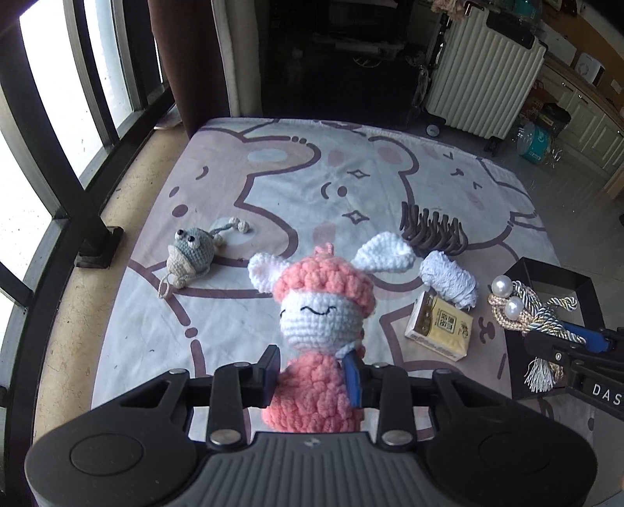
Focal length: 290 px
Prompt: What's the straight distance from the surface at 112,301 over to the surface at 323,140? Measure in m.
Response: 0.442 metres

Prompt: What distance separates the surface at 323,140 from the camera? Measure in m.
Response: 0.479 metres

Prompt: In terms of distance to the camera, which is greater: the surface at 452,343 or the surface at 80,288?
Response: the surface at 80,288

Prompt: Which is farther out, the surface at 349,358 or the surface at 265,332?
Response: the surface at 265,332

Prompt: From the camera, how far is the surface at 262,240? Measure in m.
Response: 0.362 metres

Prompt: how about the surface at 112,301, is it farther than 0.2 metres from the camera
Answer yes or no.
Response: yes

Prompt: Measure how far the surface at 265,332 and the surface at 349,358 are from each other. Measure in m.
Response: 0.194 metres

